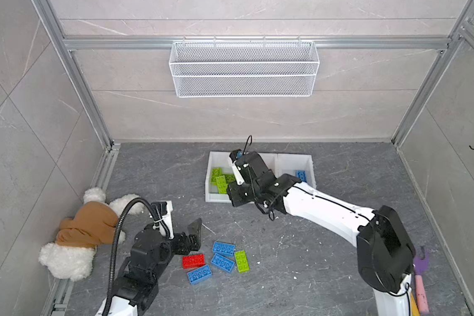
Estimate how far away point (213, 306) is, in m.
0.834
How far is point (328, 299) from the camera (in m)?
0.848
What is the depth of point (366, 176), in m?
1.125
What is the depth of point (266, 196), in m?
0.670
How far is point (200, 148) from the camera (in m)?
1.216
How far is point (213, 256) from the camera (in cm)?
90.0
